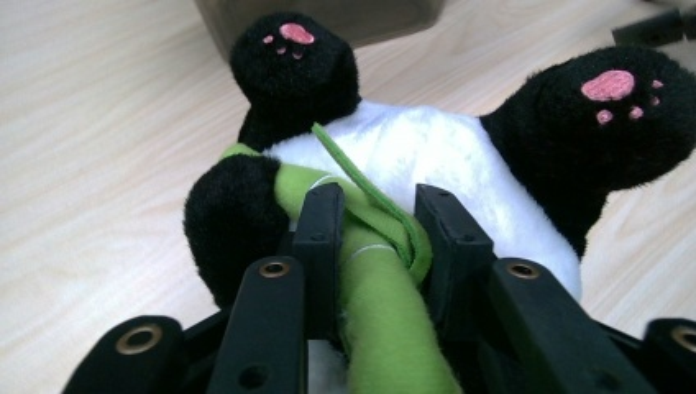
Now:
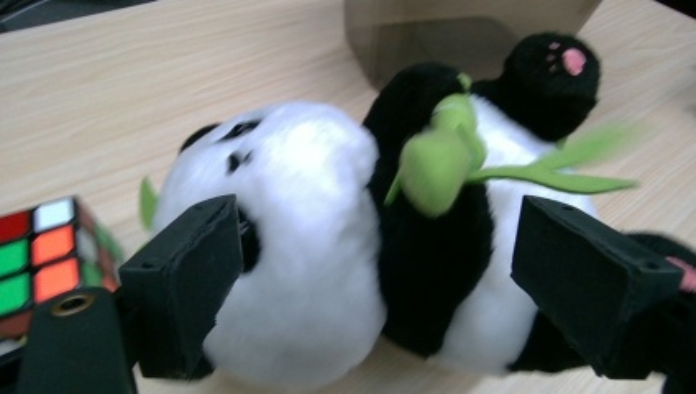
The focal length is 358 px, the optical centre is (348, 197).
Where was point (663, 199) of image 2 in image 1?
hidden
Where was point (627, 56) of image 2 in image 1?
out of view
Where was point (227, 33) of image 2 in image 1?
[81, 19]
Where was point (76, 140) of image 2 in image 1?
out of view
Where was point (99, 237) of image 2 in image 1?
out of view
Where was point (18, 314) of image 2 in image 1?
out of view
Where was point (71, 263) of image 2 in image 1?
out of view
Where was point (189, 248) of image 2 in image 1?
on the gripper
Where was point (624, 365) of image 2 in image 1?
on the gripper
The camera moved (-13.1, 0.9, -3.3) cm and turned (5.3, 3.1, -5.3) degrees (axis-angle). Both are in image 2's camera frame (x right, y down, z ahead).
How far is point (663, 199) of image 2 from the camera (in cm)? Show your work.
Match in image 1: hidden, so can't triangulate
Depth ≈ 28.0 cm
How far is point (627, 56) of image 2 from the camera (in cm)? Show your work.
Match in image 1: out of view, so can't triangulate
Depth ≈ 40.1 cm
